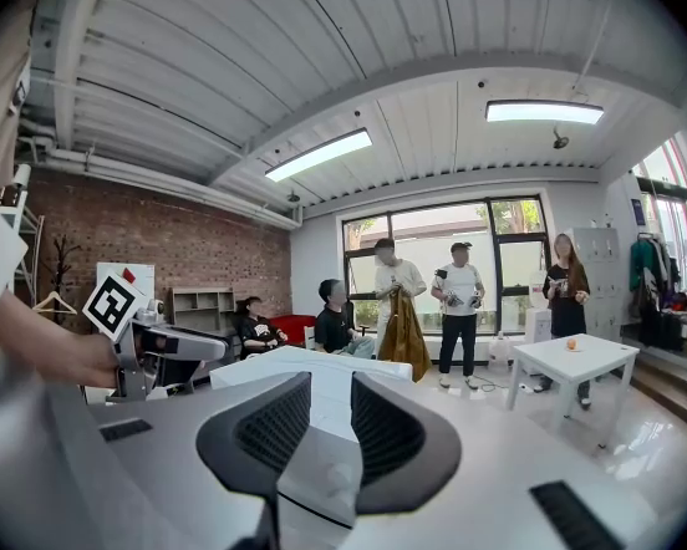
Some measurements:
How far is the point near (271, 365) from point (232, 305)? Answer: about 2.64 metres
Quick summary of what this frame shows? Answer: A wide-angle view past two black gripper fingers into a room with a brick wall, big windows and a white table, where two people sit and three stand, one holding a brownish-gold cloth.
Compare the depth of point (402, 142) and point (232, 305). Which is farther? Answer: point (232, 305)
Can you tell me which is farther away, point (434, 370) or the point near (271, 365)? Answer: point (434, 370)
Camera distance of point (481, 316)? Answer: about 2.72 metres
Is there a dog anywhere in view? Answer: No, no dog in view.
